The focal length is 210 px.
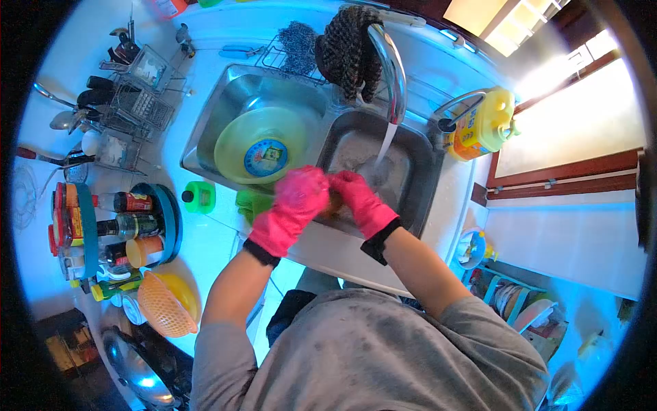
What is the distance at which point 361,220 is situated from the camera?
0.395 m

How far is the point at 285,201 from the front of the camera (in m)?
0.349

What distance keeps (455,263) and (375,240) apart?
37.76 inches

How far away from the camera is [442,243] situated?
0.493 m

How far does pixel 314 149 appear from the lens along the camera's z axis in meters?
0.560

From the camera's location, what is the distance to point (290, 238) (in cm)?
34.0

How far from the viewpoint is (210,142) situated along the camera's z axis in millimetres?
576

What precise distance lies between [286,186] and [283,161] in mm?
360

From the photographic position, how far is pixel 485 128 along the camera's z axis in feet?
1.068

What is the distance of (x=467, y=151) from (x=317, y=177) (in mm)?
360

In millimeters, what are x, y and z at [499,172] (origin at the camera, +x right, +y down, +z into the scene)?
(1263, -209, 1222)

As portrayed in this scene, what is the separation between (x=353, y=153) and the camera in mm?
681

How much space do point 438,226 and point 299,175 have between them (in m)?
0.377

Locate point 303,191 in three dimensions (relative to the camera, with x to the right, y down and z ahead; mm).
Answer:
(-51, -14, 349)

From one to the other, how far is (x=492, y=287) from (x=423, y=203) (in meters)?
0.980

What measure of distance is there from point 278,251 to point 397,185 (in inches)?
19.41

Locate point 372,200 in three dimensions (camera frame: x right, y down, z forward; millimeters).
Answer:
(75, 0, 398)

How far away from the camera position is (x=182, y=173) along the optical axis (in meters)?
0.501
